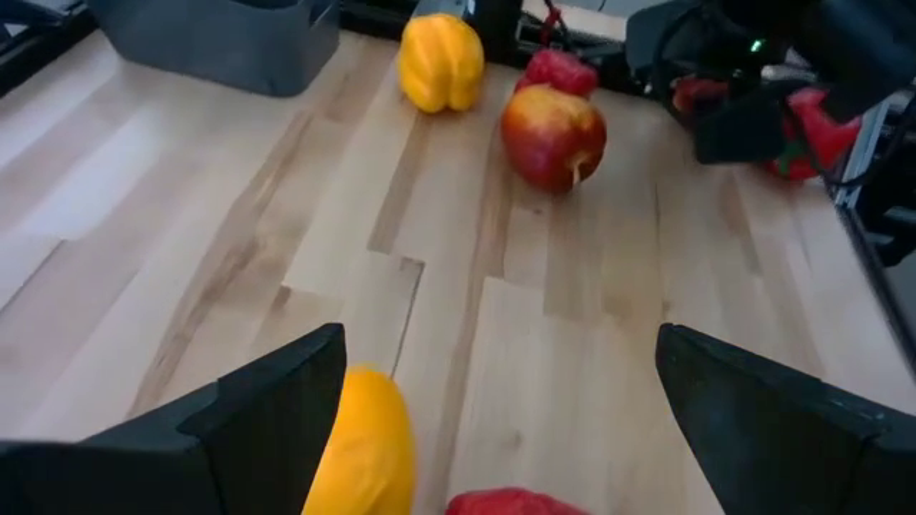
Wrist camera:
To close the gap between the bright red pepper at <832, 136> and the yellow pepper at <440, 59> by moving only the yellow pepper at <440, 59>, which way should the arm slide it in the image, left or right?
right
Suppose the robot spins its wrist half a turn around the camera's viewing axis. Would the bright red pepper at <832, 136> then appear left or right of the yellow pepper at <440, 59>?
left
